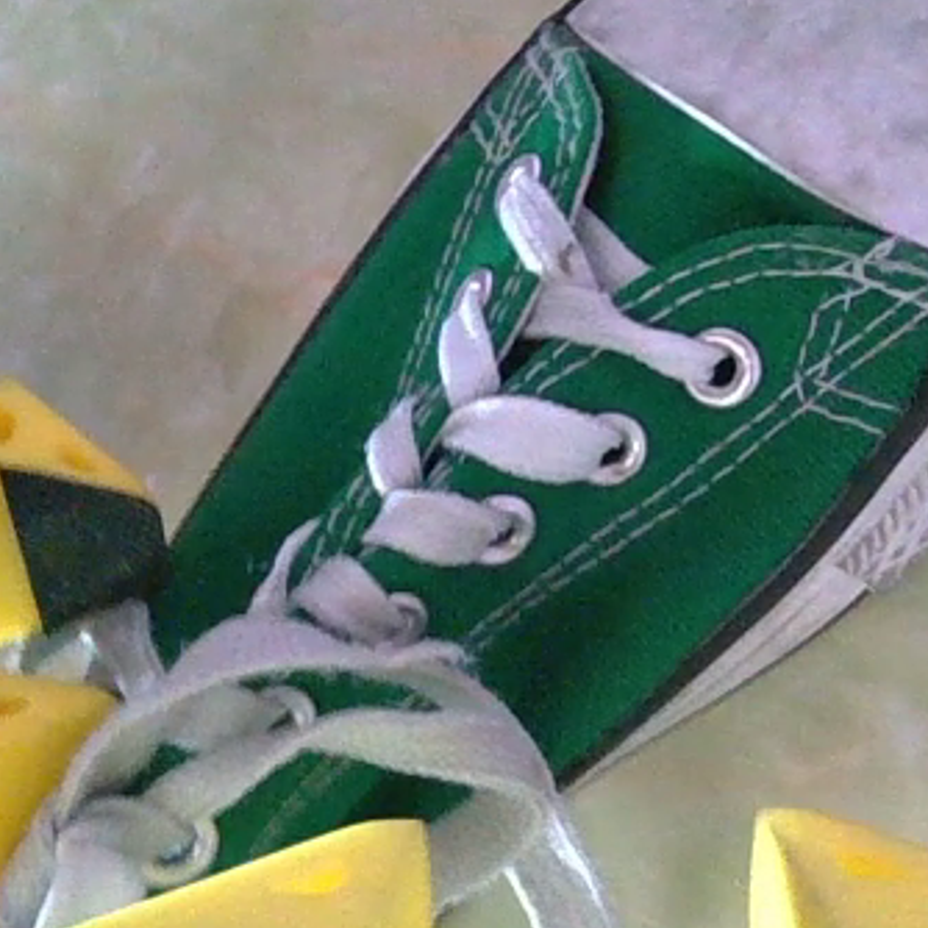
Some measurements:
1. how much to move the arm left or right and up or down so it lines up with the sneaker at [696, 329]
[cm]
Right 1.3cm, then up 3.2cm
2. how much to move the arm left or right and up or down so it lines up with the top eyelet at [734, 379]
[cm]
Right 1.7cm, then up 2.7cm
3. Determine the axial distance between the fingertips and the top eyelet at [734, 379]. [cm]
~4.5cm
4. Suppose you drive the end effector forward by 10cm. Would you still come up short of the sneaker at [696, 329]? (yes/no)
No
